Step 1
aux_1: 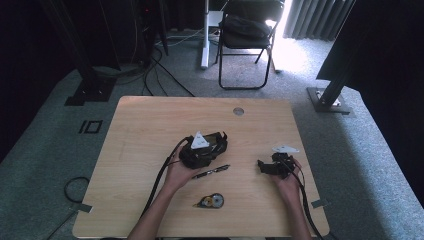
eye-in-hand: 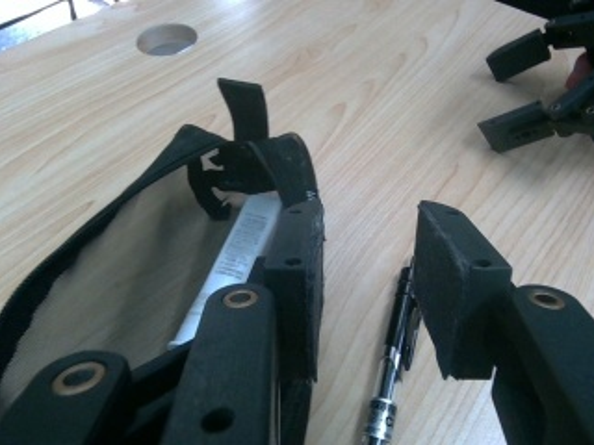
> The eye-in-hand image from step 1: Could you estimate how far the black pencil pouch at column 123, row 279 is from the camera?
From the lens, the black pencil pouch at column 123, row 279 is about 9 in away.
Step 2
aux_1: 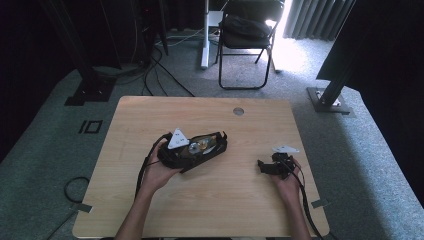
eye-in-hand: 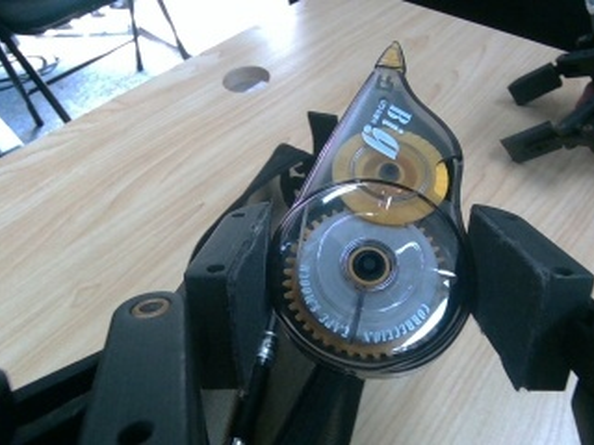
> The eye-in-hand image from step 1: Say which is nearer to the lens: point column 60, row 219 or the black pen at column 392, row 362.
Between point column 60, row 219 and the black pen at column 392, row 362, the one that comes first in depth is the black pen at column 392, row 362.
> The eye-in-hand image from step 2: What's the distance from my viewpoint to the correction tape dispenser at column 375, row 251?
By my estimate, the correction tape dispenser at column 375, row 251 is 4 in from the camera.
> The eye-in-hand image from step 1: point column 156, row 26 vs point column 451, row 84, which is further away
For point column 156, row 26 versus point column 451, row 84, the deeper object is point column 156, row 26.
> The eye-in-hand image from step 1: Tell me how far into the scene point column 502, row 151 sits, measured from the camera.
Point column 502, row 151 is at a depth of 10 in.
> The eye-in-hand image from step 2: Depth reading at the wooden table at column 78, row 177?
The wooden table at column 78, row 177 lies at roughly 14 in from the camera.
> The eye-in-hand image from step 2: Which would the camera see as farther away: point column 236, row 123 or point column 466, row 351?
Between point column 236, row 123 and point column 466, row 351, the one lying at greater depth is point column 236, row 123.
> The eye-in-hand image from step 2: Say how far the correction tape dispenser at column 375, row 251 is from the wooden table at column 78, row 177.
From the correction tape dispenser at column 375, row 251 to the wooden table at column 78, row 177 it is 13 in.
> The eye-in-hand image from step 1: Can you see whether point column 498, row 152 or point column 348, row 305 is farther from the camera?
For point column 498, row 152 versus point column 348, row 305, the deeper object is point column 498, row 152.
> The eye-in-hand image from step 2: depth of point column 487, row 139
The distance between the lens and point column 487, row 139 is 13 in.
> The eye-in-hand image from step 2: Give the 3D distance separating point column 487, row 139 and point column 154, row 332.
The estimated distance from point column 154, row 332 to point column 487, row 139 is 13 in.
